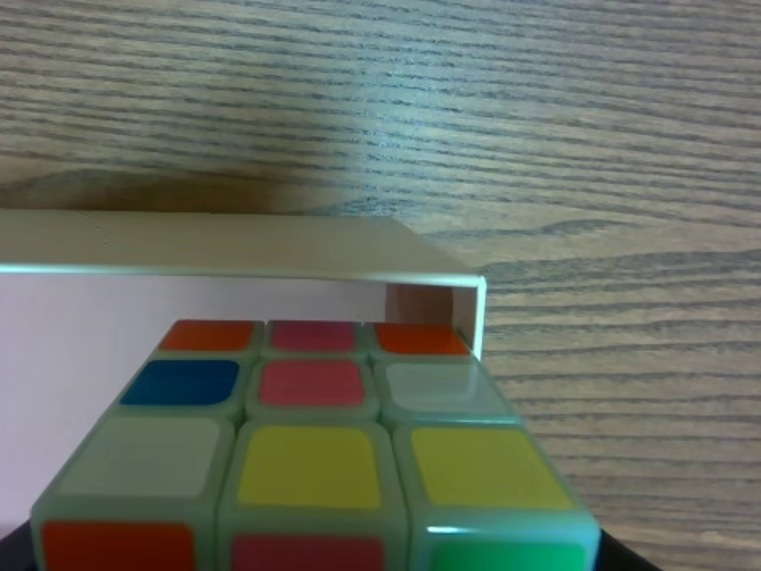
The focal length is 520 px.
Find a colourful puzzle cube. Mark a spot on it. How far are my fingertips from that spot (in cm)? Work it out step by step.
Where the fingertips would meet: at (305, 472), depth: about 9.5 cm
Colourful puzzle cube: at (126, 506), depth: about 5.7 cm
Ahead = object depth - fingertip depth = 5.7 - 9.5 = -3.8 cm
Right of the fingertips: about -2.0 cm
Down from the fingertips: about -1.0 cm
Straight-line distance = sqrt(ahead^2 + right^2 + down^2) = sqrt((-3.8)^2 + (-2.0)^2 + (-1.0)^2) = 4.4 cm
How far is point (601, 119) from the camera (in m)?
0.170
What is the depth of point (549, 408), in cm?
19.4
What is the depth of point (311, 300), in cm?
18.2
